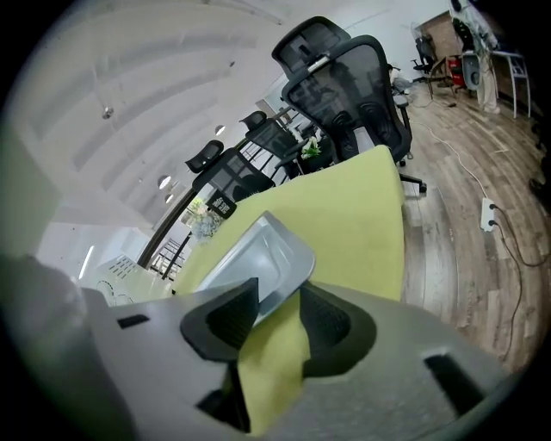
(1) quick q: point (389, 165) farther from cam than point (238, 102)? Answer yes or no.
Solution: no
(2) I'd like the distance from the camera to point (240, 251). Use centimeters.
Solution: 23.1
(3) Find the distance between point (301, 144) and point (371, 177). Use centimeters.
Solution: 87.3
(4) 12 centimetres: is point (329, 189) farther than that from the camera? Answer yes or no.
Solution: yes
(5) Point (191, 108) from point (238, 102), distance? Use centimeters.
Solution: 193.9
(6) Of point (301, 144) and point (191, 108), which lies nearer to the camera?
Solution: point (301, 144)
